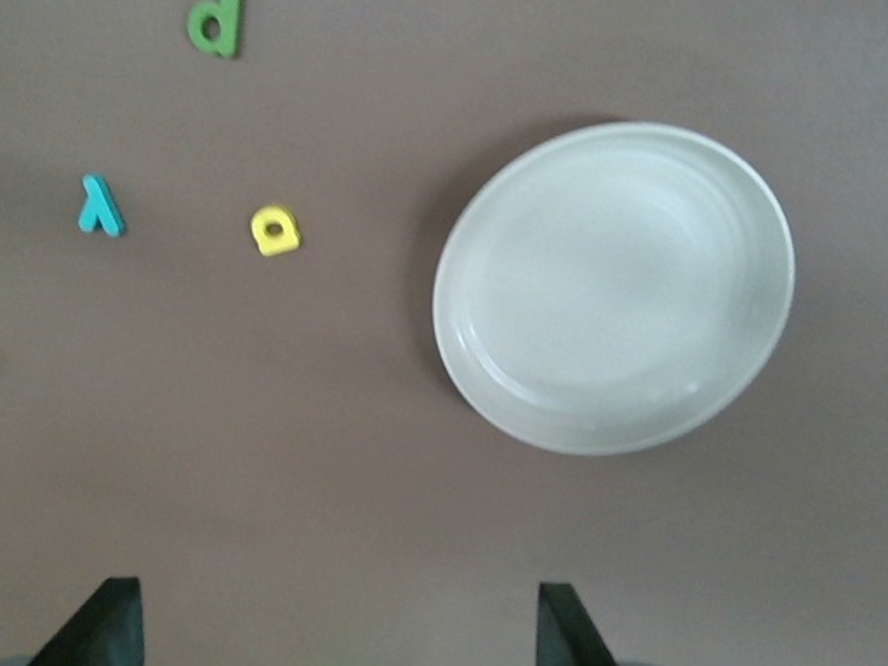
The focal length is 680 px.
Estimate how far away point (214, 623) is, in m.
0.545
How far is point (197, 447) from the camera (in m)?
0.467
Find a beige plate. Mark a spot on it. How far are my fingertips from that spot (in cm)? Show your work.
Where the fingertips would meet: at (345, 597), depth ≈ 16.4 cm
Beige plate: at (612, 291), depth ≈ 39.4 cm
Ahead = object depth - fingertip depth = 39.4 - 16.4 = 23.0 cm
Right of the fingertips ≈ 14.1 cm
Down from the fingertips ≈ -9.5 cm
Distance = sqrt(ahead^2 + right^2 + down^2) = sqrt(23.0^2 + 14.1^2 + (-9.5)^2) = 28.6 cm
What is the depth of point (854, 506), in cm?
45.8
